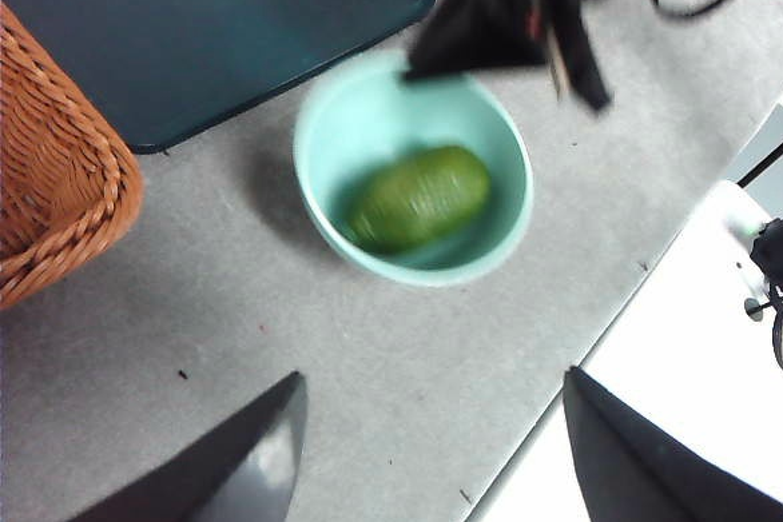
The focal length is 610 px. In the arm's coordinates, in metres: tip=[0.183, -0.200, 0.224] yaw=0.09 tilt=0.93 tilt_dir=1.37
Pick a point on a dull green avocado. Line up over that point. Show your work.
Dull green avocado: pixel (420, 199)
Spot straight below the gripper: (284, 501)
Error right in the image: about 0.048 m
Error up in the image: about 0.153 m
Image right, in the arm's axes = (cos(yaw), sin(yaw)) = (cos(0.09), sin(0.09)) = (0.996, 0.090)
Image up, in the arm's axes = (-sin(yaw), cos(yaw)) = (-0.090, 0.996)
Move = error right * image right + error up * image up = 0.048 * (0.996, 0.090) + 0.153 * (-0.090, 0.996) = (0.034, 0.157) m
Goal = tip + move = (0.183, -0.200) + (0.034, 0.157) = (0.217, -0.043) m
Length of the move = sqrt(0.034^2 + 0.157^2) = 0.161 m
Lined up before the move (within 0.02 m)? 0.161 >= 0.02, so no
